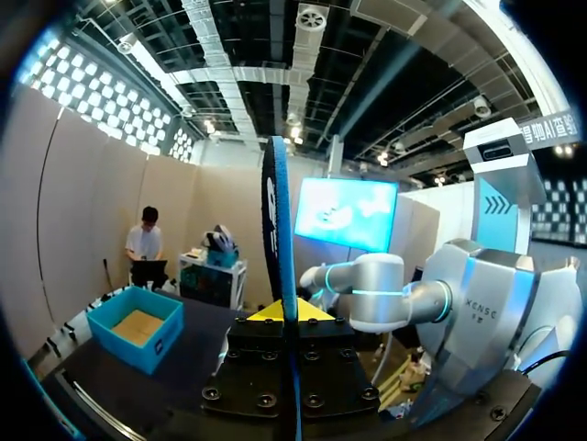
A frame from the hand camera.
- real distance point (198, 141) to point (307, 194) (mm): 6959
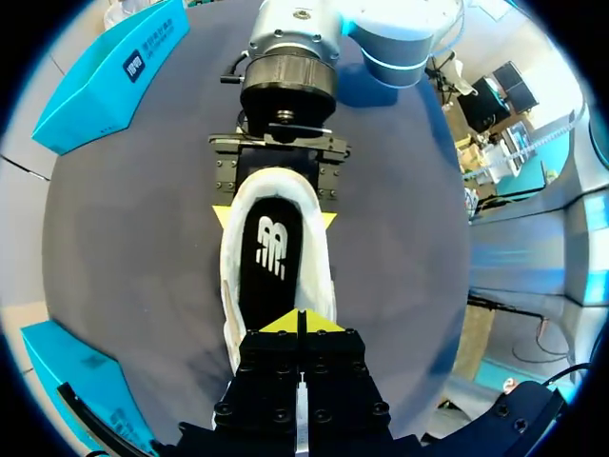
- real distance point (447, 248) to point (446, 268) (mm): 34
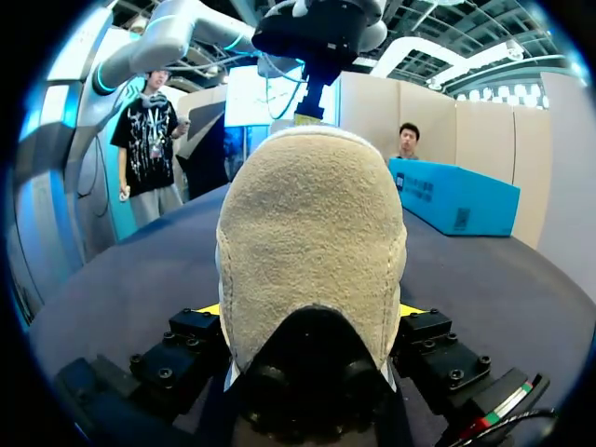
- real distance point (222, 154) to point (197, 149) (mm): 358
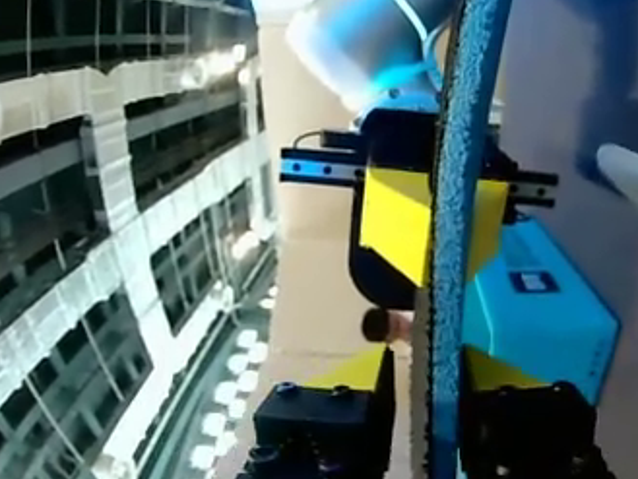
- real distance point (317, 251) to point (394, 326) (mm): 1004
